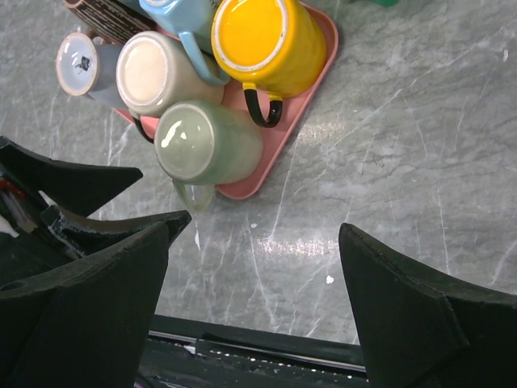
Q: Which way should the gripper move sideways to back away from the blue mug located at <187, 19>, right or left, from the camera's view? Return JSON.
A: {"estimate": "right"}
Q: If a wipe transition reveals the image starting from the right edge, is the gripper revealed after or before the blue mug located at <187, 19>? Return JSON.
A: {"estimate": "before"}
